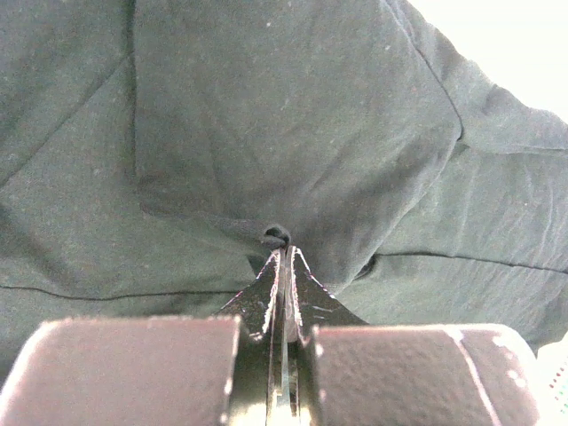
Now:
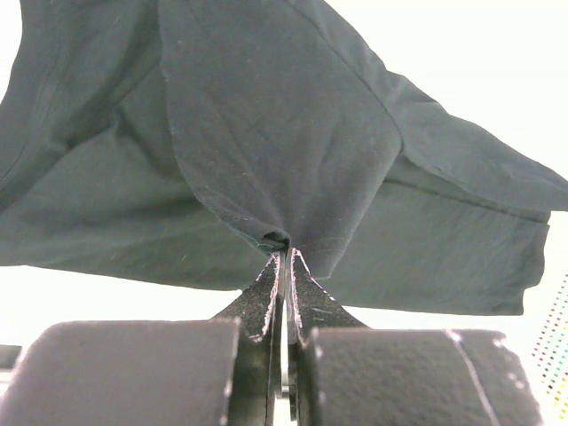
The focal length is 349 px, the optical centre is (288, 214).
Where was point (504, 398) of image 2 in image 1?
on the gripper
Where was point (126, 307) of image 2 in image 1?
out of view
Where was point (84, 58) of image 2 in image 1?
out of view
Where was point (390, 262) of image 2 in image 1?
hidden
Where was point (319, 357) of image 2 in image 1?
on the gripper
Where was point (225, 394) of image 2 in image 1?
on the gripper
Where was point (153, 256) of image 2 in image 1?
hidden
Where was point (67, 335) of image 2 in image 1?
on the gripper
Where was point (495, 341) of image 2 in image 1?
on the gripper
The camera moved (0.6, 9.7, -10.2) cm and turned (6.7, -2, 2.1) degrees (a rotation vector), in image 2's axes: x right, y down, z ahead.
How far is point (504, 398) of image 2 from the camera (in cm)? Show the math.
Match in image 1: it moves with the camera, so can't triangulate
Estimated depth ≈ 3.0 cm
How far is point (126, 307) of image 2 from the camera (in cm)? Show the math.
Match in image 1: out of view, so can't triangulate
Estimated depth ≈ 28.3 cm
